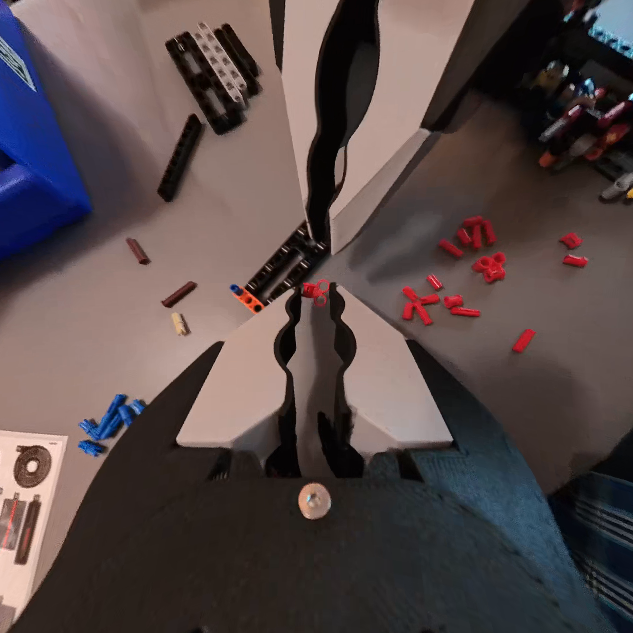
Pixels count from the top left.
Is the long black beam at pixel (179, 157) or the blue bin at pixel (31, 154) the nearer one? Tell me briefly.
the blue bin
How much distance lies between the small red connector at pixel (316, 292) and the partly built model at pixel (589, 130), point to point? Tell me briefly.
About 0.185m, straight-line.
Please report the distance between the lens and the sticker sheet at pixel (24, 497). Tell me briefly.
Close to 0.160m.
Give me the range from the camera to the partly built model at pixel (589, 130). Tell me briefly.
Around 0.155m.
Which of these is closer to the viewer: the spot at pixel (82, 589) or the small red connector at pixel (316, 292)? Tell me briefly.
The spot at pixel (82, 589) is closer.
